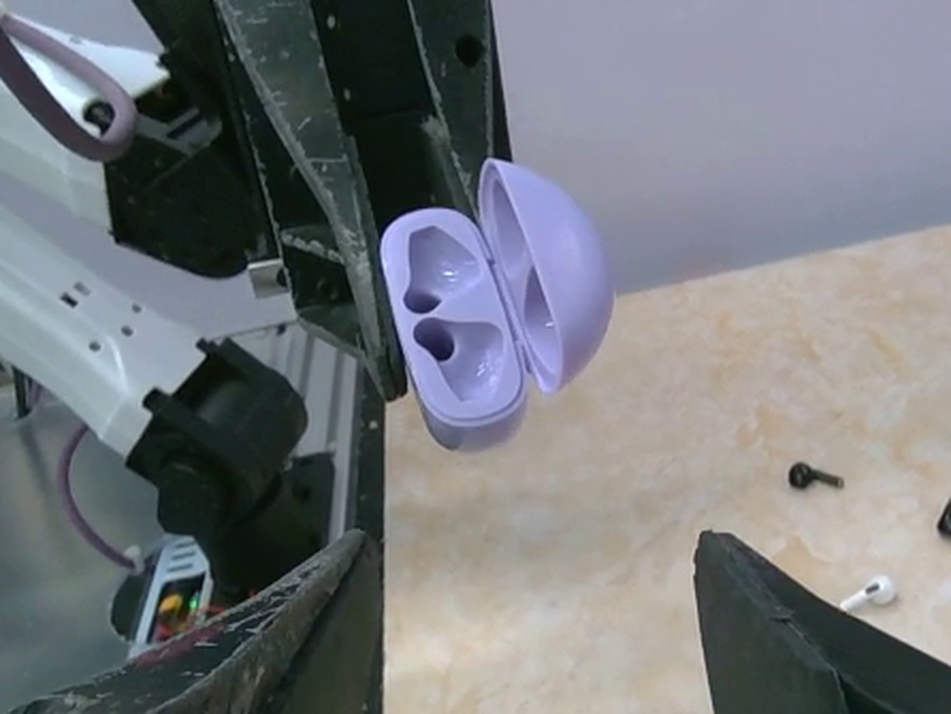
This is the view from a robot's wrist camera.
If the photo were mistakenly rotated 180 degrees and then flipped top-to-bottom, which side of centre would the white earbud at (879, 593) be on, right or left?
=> left
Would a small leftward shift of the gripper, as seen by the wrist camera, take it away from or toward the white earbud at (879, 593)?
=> away from
